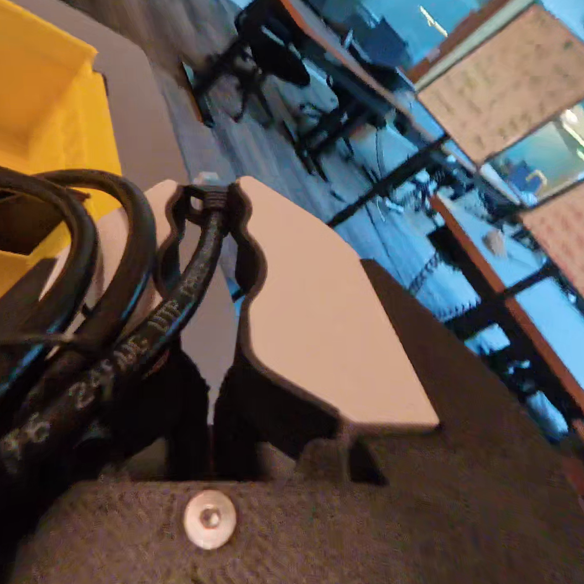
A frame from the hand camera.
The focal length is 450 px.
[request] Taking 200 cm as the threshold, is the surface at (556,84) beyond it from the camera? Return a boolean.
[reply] False
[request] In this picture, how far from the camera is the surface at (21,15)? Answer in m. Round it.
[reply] Approx. 0.26 m
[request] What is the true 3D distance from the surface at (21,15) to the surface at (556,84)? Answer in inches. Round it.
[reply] Approx. 46 in
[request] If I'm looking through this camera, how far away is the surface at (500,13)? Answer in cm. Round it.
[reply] Approx. 385 cm
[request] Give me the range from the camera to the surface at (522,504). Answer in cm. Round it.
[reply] Approx. 7 cm
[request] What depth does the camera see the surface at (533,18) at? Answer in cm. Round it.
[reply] Approx. 106 cm
